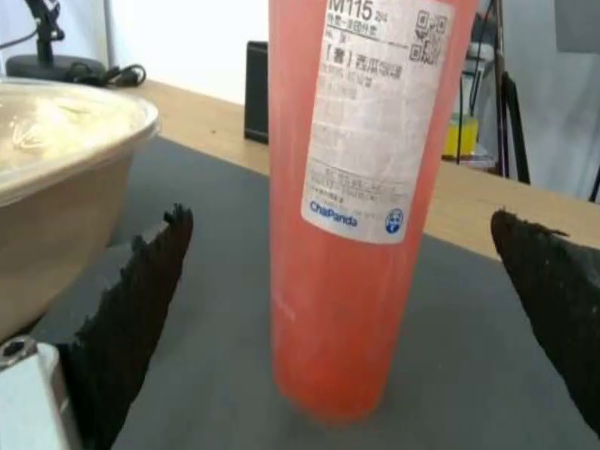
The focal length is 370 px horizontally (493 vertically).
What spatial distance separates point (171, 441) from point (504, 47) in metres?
2.532

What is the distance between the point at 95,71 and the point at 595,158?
7.984ft

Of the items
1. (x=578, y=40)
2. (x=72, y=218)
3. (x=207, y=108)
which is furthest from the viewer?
(x=578, y=40)

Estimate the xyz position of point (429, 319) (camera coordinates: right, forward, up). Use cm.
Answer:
(8.0, 22.4, -4.4)

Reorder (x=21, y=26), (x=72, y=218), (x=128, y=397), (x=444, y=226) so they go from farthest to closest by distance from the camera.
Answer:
1. (x=21, y=26)
2. (x=444, y=226)
3. (x=72, y=218)
4. (x=128, y=397)

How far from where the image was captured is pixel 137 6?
0.761m

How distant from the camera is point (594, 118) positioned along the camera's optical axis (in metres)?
1.954

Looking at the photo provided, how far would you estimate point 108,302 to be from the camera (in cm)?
8.3

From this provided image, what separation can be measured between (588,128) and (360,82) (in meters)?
2.499

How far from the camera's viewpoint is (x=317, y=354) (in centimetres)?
14.7

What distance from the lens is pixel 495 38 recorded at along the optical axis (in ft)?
6.544

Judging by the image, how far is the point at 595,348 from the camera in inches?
3.20

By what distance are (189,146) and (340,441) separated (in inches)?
15.49

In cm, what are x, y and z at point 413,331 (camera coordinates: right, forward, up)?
(6.7, 21.5, -4.7)

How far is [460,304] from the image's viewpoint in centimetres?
23.8

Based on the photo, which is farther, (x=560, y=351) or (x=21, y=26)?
(x=21, y=26)

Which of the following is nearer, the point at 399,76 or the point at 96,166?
the point at 399,76

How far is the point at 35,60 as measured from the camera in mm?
648

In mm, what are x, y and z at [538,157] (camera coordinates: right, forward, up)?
(1467, 2187, 312)

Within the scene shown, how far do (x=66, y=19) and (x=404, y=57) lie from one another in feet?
3.154

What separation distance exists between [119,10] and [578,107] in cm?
230.4

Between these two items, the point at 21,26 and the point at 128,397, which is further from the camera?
the point at 21,26

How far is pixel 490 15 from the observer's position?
2018mm
